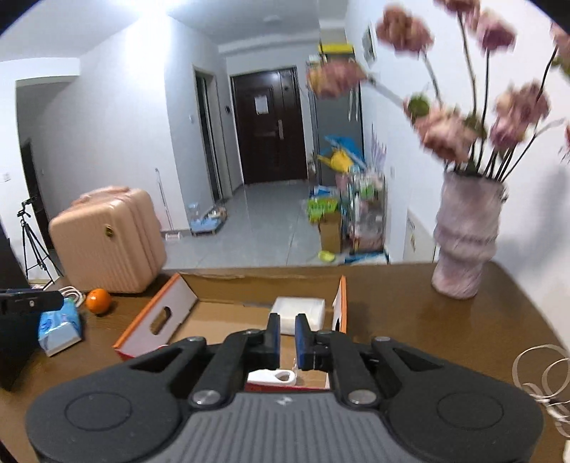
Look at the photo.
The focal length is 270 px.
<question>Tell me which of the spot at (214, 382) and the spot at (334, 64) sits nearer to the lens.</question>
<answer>spot at (214, 382)</answer>
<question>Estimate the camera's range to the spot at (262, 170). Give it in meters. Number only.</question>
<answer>4.59</answer>
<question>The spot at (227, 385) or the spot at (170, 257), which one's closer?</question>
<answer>spot at (227, 385)</answer>
